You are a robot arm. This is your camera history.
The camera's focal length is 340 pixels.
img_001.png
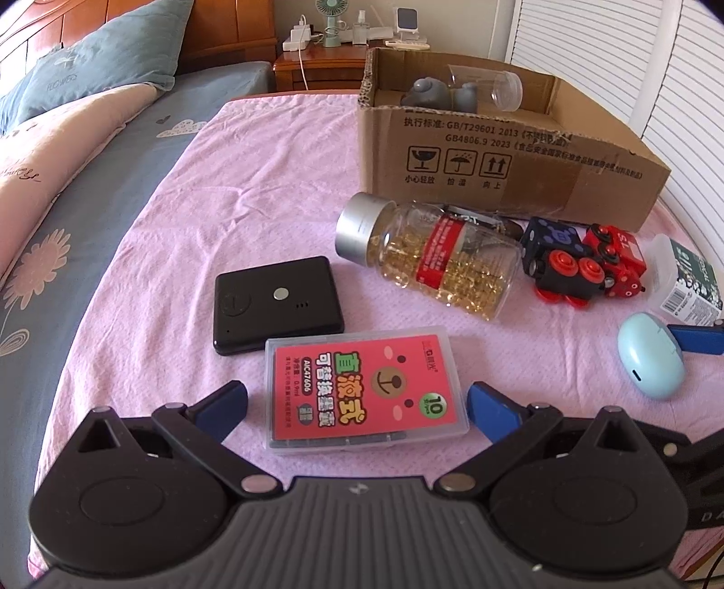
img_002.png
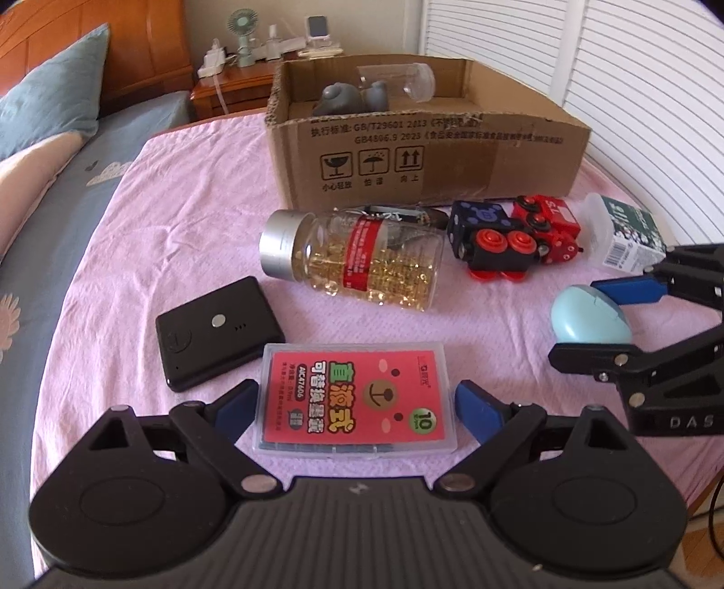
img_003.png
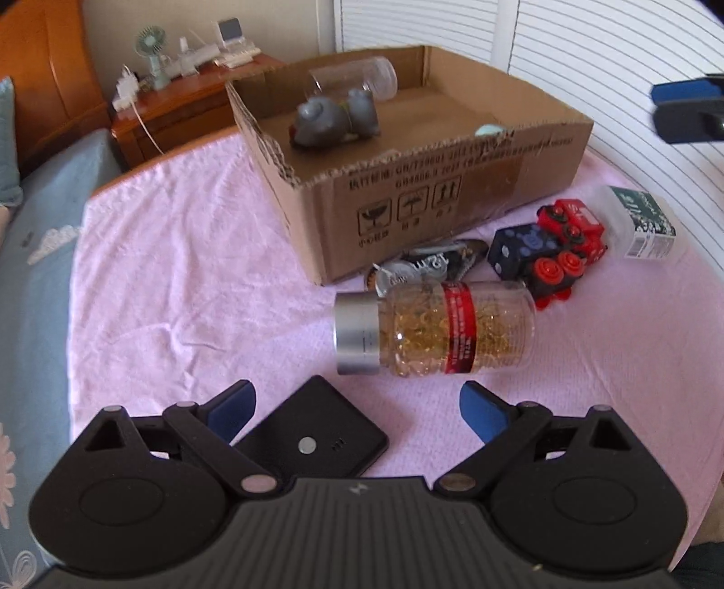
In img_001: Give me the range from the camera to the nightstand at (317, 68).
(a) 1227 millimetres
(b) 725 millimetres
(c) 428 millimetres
(b)
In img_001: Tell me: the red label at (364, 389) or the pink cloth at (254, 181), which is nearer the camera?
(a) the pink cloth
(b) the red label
(b)
